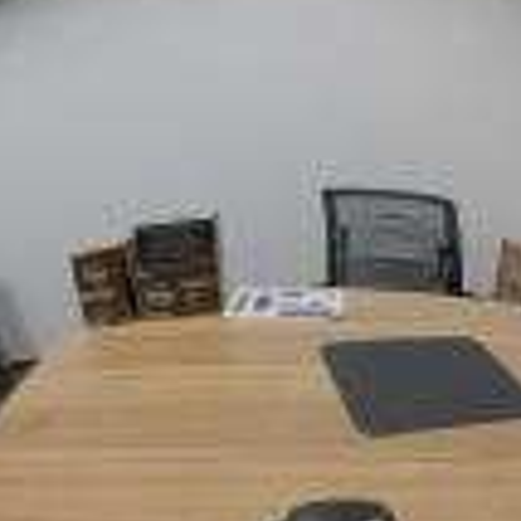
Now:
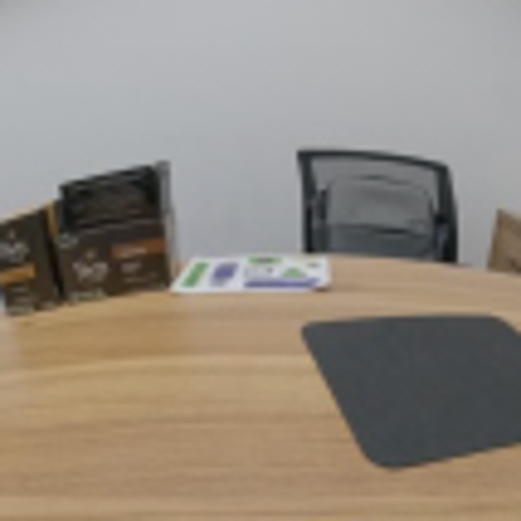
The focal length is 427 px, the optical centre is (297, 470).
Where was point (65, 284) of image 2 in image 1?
[138, 305]
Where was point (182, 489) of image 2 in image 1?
[240, 444]
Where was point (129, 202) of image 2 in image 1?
[190, 245]
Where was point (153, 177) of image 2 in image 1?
[209, 227]
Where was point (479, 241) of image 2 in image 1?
[485, 269]
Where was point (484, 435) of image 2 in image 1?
[441, 418]
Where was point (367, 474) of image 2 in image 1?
[358, 439]
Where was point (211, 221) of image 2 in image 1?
[245, 248]
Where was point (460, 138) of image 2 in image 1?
[471, 171]
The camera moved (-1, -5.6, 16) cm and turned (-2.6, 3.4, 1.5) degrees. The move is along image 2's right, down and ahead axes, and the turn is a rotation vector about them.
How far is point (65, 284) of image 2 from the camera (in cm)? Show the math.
Match in image 1: (138, 305)
Lens distortion: too large to triangulate
Depth ≈ 45.7 cm
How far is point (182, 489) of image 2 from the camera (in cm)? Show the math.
Match in image 1: (240, 444)
Lens distortion: small
With the camera's turn undone = (240, 444) rotated by (2.6, -3.4, -1.5) degrees = (213, 426)
Shift in y = 426 − 489 = -63 px
Pixels from centre = 426 − 470 = -44 px
Depth = (focal length × move down − pixels from centre × move ahead) ÷ shift = (427 × (-5.6) − (-44) × 16) ÷ (-63) = (-2391.2 − (-704)) ÷ (-63) = -1687.2 ÷ (-63) = 26.8 cm
